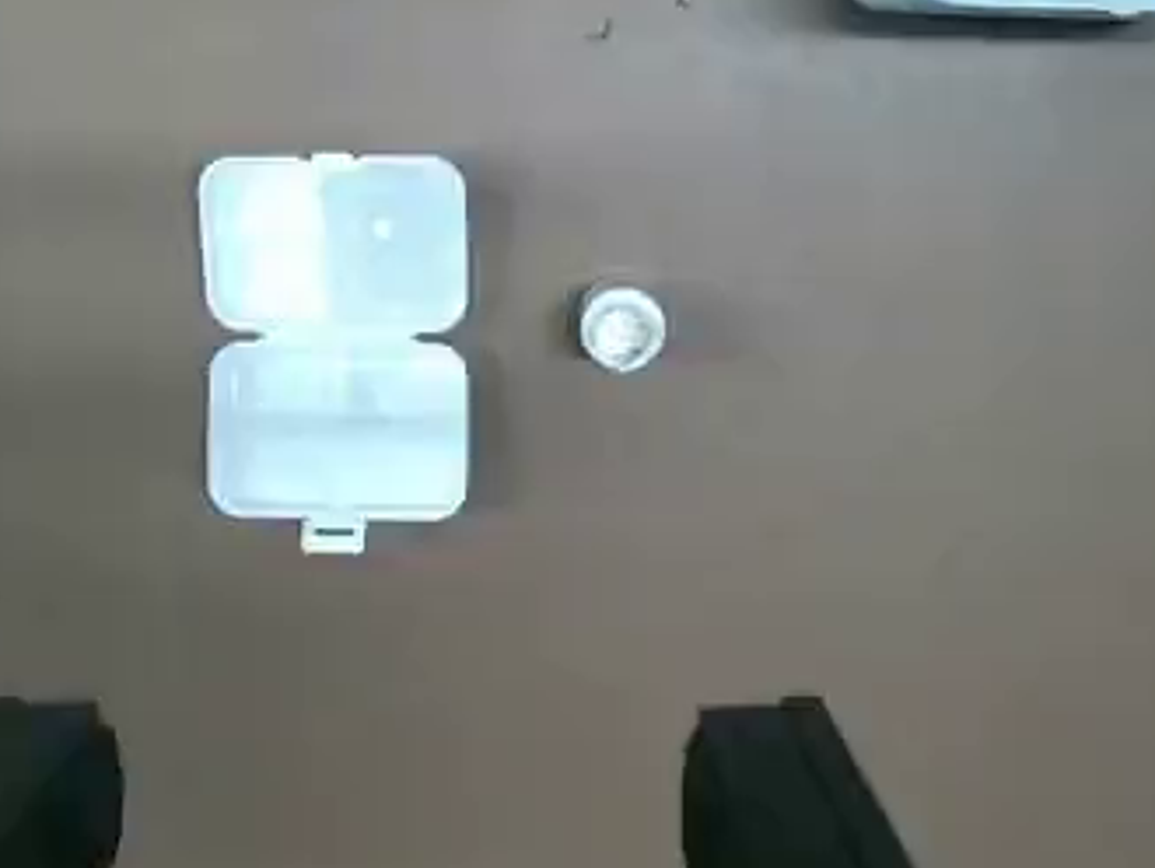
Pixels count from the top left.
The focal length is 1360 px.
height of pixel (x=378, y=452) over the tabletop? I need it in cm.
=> 1.6 cm.
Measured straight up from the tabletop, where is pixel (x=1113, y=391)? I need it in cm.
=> 0.0 cm.
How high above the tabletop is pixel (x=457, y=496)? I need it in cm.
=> 2.3 cm.
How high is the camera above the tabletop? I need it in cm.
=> 57.3 cm.
